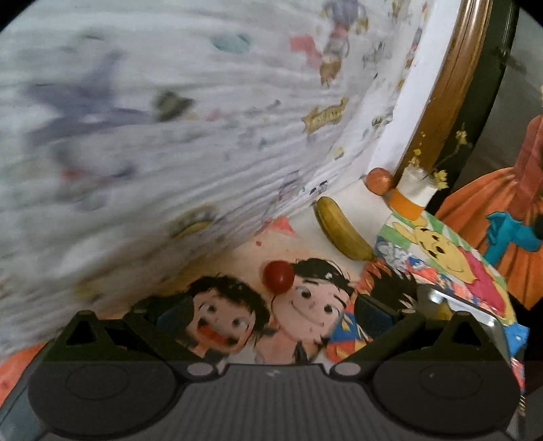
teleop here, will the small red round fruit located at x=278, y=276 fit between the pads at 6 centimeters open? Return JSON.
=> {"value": true}
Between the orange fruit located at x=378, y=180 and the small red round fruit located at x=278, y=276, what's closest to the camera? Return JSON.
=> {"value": "small red round fruit"}
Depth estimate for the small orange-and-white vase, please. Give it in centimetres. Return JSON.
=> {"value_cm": 45.1}
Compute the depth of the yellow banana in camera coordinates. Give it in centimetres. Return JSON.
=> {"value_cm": 31.7}
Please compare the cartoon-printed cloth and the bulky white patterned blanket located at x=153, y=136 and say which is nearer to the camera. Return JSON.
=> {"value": "bulky white patterned blanket"}
